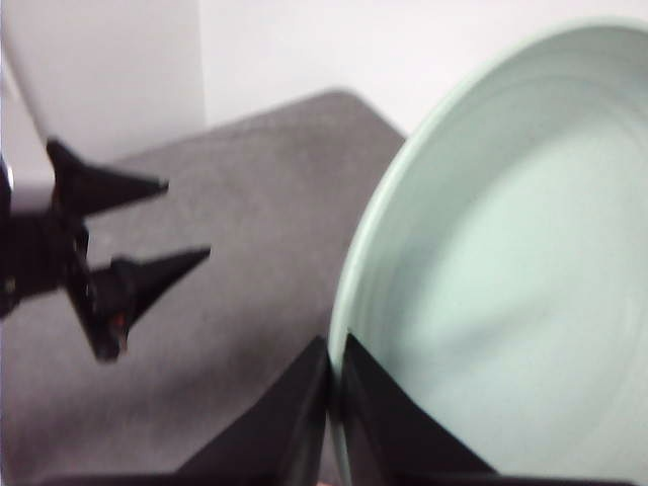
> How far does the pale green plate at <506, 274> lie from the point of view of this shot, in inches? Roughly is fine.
6
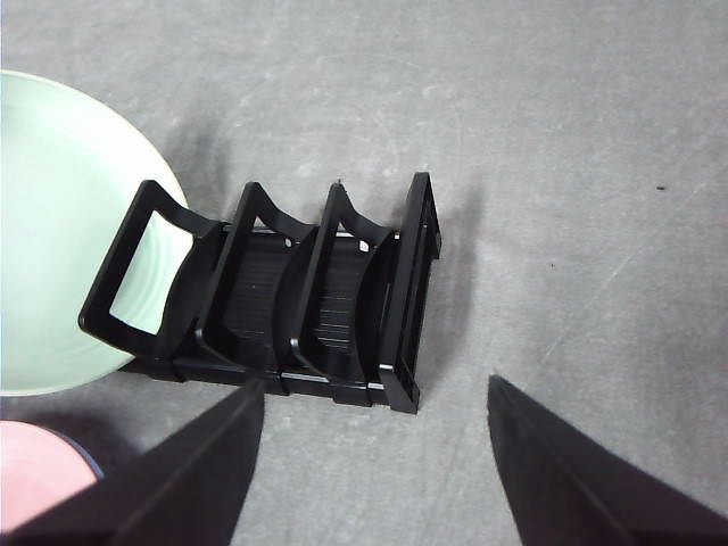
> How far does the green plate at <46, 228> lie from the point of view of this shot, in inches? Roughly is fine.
14
